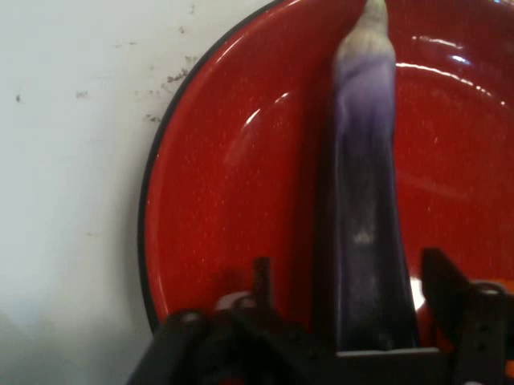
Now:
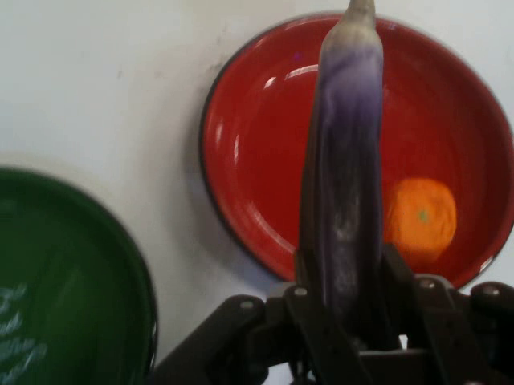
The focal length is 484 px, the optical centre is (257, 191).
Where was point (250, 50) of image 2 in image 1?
[228, 49]
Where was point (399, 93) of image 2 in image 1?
[481, 107]
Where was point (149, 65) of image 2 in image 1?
[66, 79]
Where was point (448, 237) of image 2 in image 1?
out of view
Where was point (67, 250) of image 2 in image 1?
out of view
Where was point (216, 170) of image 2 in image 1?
[169, 277]
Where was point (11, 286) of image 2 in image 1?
out of view
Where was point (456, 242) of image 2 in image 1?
out of view
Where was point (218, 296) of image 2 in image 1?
out of view
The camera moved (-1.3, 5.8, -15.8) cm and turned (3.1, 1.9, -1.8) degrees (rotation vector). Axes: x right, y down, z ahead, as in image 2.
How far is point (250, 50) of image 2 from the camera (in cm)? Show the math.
In image 1: (228, 49)
Lens distortion: small
With the camera's turn undone = (228, 49) rotated by (-3.1, -1.9, 1.8) degrees = (216, 76)
Parallax in x = 216 - 250 = -34 px
Pixels from centre = 216 - 257 = -41 px
Depth = (focal length * move right - pixels from centre * move ahead) / parallax = (484 * (-1.3) - (-41) * (-15.8)) / (-34) = (-629.2 - 647.8) / (-34) = -1277 / (-34) = 37.6 cm
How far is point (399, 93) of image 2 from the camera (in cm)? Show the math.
In image 1: (481, 107)
Lens distortion: small
With the camera's turn undone = (481, 107) rotated by (-3.1, -1.9, 1.8) degrees = (462, 141)
Parallax in x = 462 - 399 = 63 px
Pixels from centre = 462 - 257 = 205 px
Depth = (focal length * move right - pixels from centre * move ahead) / parallax = (484 * (-1.3) - 205 * (-15.8)) / 63 = (-629.2 - (-3239)) / 63 = 2609.8 / 63 = 41.4 cm
